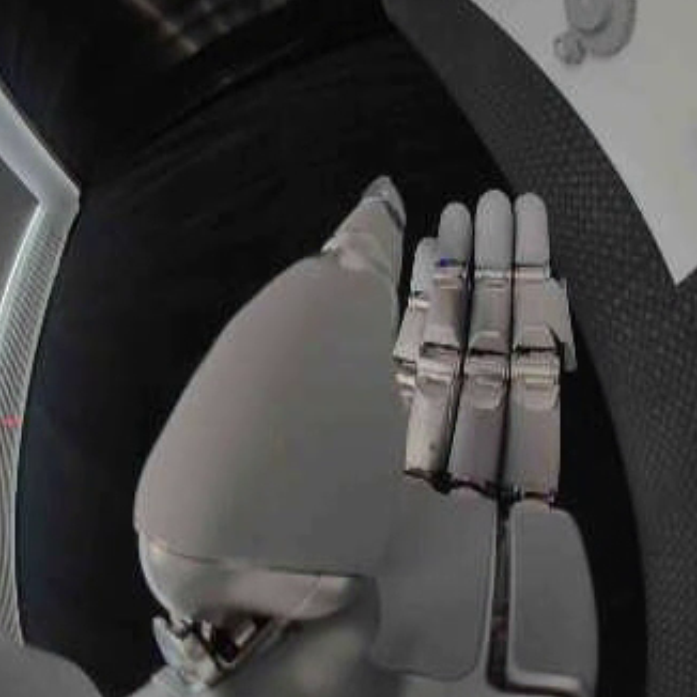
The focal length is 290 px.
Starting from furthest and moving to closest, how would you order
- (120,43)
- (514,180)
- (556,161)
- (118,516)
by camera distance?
(120,43) > (118,516) > (514,180) > (556,161)

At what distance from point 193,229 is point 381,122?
73.6 centimetres

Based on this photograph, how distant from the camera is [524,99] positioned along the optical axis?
0.217m

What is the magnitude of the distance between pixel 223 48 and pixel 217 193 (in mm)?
830

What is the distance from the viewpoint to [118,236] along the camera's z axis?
1.009m

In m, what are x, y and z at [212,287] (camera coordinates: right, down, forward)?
(-0.396, -0.135, 0.783)

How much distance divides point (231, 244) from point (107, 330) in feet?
1.827

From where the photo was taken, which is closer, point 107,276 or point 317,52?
point 107,276

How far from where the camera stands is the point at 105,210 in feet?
3.694

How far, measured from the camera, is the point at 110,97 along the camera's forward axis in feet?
3.345

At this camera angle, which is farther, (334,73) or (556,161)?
(334,73)

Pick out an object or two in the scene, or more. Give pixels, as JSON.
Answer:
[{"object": "board", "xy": [689, 161]}]

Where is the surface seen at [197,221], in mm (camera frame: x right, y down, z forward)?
(-538, -350, 904)

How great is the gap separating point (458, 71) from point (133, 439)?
1005 millimetres

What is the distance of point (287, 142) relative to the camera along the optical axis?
3.115 ft

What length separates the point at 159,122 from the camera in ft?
4.070

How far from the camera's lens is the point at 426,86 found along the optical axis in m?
0.922

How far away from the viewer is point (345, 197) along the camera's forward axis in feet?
2.616
